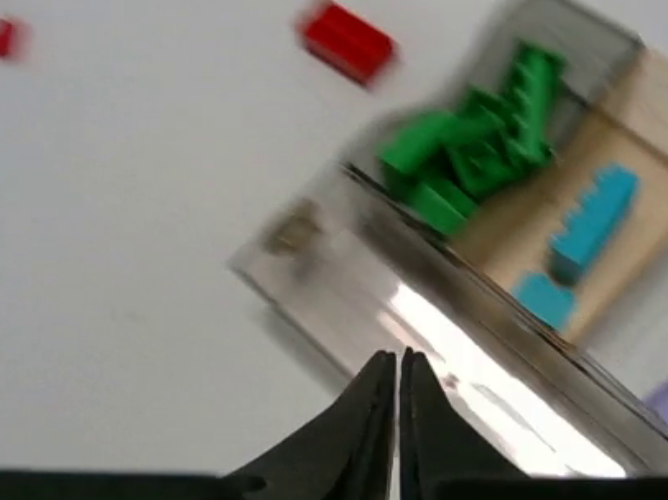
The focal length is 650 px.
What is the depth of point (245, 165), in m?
0.418
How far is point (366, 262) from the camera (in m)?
0.389
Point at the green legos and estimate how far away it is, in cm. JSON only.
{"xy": [468, 147], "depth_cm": 34.9}
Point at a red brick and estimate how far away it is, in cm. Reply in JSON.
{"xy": [346, 40], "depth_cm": 42.0}
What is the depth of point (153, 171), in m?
0.422
